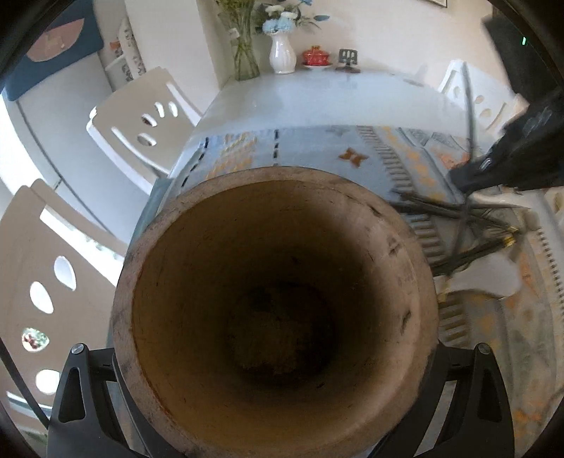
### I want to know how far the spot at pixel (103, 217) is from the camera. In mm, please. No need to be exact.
696

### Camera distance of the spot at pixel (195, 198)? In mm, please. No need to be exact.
88

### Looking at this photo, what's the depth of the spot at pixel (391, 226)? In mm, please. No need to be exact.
68

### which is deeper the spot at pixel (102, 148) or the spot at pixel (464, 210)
spot at pixel (102, 148)

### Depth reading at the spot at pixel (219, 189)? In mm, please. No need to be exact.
91

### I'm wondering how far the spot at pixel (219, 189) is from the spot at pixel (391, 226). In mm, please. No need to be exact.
71

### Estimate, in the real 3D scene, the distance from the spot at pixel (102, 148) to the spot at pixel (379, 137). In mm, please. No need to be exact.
510

